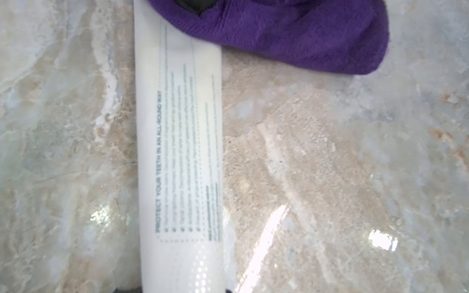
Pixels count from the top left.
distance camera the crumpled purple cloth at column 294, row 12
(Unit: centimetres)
14.1 cm.
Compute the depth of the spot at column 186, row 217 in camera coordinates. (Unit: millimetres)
84 mm.
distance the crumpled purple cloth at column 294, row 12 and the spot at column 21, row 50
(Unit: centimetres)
13.7 cm.
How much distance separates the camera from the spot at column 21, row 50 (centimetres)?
9.9 cm.
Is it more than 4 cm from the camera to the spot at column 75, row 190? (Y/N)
Y.
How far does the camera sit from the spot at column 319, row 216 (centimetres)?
13.2 cm.
